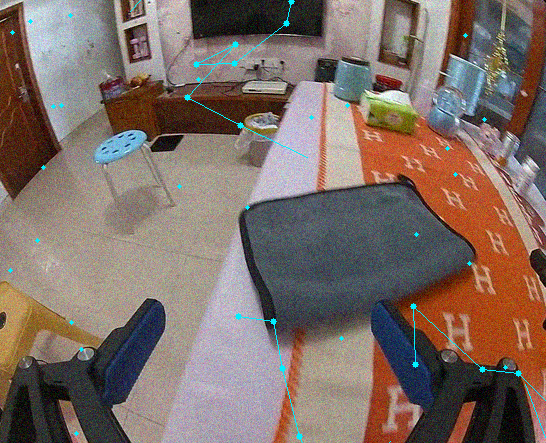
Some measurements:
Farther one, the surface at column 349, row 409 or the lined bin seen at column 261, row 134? the lined bin seen at column 261, row 134
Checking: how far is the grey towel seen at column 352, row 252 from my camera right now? about 27.9 cm
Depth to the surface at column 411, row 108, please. about 52.4 cm
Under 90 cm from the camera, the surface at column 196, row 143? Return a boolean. false
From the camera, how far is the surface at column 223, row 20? about 159.0 cm
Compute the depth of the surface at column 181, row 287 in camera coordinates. about 110.2 cm
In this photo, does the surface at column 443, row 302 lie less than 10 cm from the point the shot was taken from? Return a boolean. false
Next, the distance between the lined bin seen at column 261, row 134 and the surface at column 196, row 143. about 74.5 cm
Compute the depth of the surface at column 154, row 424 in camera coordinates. about 65.7 cm
